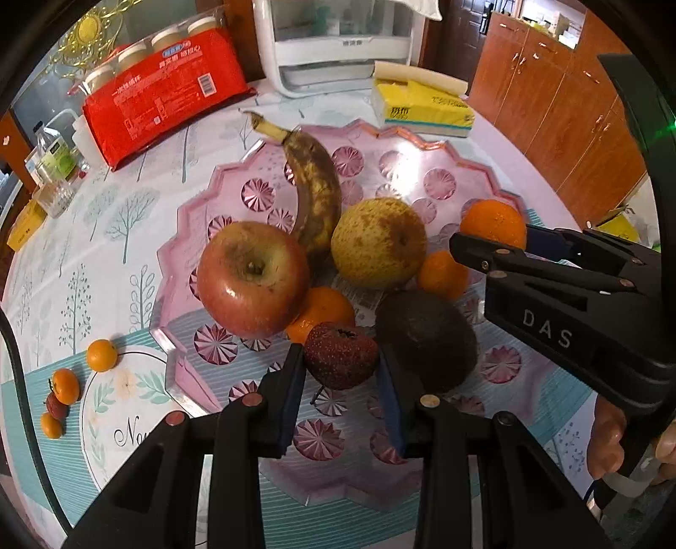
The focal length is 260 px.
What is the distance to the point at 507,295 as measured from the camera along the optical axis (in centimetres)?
7.3

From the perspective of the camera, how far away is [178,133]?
328 mm

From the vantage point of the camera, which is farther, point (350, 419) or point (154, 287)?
point (154, 287)

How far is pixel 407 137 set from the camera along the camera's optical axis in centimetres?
19.8

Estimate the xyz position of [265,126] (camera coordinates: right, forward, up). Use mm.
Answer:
(-53, 163, 120)

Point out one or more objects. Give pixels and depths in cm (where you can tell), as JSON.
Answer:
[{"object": "bench", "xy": [106, 237]}, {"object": "pink tray", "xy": [220, 178], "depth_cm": 17.3}, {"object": "small dark red fruit", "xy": [340, 355], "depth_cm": 10.2}, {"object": "large orange", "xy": [492, 222], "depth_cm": 12.8}]

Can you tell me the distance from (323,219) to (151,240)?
20.1cm

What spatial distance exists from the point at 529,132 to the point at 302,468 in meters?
1.969

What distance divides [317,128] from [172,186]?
20.5 centimetres

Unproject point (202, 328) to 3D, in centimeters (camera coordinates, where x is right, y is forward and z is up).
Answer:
(-8.2, 14.3, -2.6)

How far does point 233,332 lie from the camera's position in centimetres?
12.7

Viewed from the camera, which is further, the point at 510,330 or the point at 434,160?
the point at 434,160

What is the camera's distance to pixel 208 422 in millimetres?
70

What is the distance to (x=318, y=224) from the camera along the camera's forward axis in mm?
187

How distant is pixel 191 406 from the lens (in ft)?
0.346

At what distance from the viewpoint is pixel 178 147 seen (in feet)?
1.004

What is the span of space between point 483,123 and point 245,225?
44.9 centimetres

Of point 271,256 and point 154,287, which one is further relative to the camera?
point 154,287
